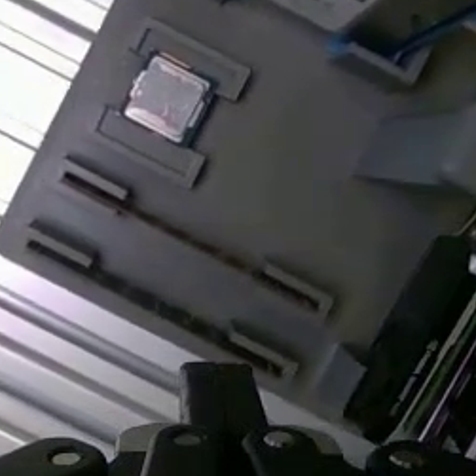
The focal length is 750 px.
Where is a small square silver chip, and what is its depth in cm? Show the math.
Position in the image: (167, 99)
Opposite edges: (133, 80), (202, 116)
Apparent size = √((202 - 133)² + (116 - 80)²) = 78 px
Real size ≈ 3.7 cm
Depth = focal length · real size / apparent size = 750 · 3.7 / 78 = 35.6 cm
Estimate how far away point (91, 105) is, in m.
0.36
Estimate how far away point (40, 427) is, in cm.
38.1
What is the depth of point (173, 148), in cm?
35.8
